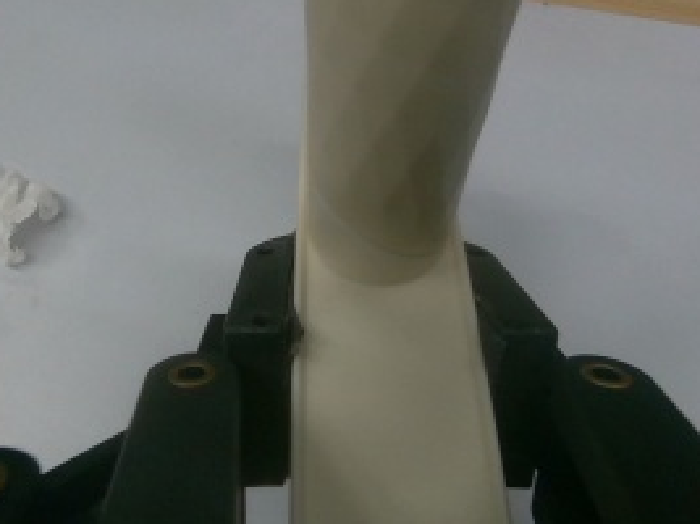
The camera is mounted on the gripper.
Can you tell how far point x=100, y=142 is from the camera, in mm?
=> It's 237 mm away.
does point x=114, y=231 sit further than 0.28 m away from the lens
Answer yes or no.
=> No
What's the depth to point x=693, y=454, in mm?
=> Roughly 62 mm from the viewpoint.
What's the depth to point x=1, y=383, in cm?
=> 17.1 cm, roughly.
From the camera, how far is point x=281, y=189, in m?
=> 0.220 m from the camera.
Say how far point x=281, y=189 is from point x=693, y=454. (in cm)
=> Just about 17.7 cm.
